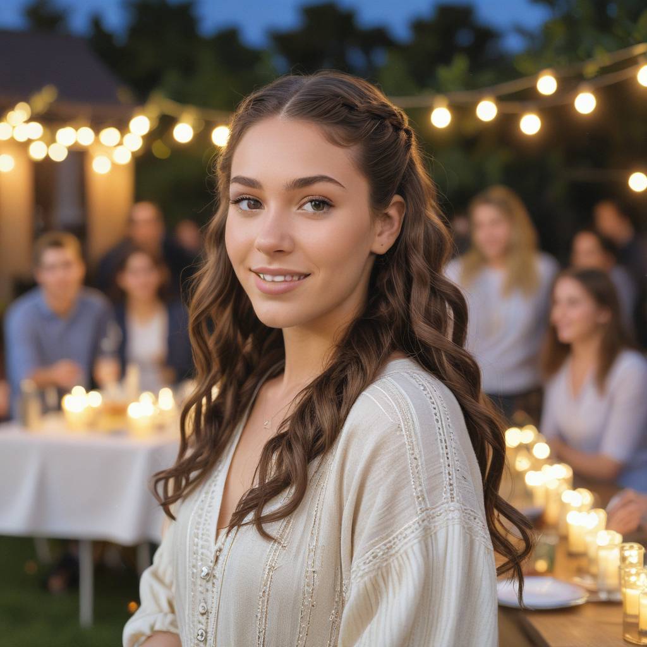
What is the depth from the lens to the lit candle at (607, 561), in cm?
205.5
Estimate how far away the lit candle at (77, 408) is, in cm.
427.0
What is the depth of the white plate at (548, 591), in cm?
200.4
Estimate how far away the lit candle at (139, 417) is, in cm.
420.7
